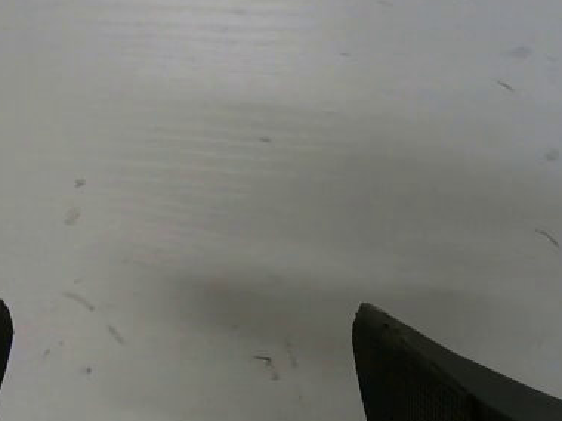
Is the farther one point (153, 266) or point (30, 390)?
point (30, 390)

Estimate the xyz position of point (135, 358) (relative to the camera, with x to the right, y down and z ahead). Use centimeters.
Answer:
(-6.5, 6.7, 25.1)

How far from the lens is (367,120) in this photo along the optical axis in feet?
0.69

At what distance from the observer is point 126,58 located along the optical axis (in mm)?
213

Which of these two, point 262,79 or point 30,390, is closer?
point 262,79

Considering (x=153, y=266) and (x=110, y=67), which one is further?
(x=153, y=266)

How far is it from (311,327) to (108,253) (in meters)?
0.09

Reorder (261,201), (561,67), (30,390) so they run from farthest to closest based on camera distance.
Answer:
(30,390), (261,201), (561,67)

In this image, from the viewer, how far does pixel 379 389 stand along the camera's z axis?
12.8 cm

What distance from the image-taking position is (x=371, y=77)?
20.7 cm

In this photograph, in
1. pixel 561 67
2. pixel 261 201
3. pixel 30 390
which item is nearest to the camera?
pixel 561 67

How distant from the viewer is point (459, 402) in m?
0.09

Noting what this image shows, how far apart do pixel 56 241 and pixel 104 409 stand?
86mm

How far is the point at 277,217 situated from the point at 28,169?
4.11 inches

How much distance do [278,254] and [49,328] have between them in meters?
0.11

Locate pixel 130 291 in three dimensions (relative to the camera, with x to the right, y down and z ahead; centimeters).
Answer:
(-6.4, 3.5, 24.1)

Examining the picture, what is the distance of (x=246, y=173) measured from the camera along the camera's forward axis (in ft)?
0.73

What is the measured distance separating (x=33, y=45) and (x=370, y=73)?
0.13 m

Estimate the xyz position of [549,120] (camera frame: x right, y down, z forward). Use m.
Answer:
(0.088, -0.029, 0.206)

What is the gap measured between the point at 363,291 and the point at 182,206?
0.08 meters

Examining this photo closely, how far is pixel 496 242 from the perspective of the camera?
8.64 inches

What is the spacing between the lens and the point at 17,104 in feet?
0.73

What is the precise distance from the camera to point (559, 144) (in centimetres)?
20.8
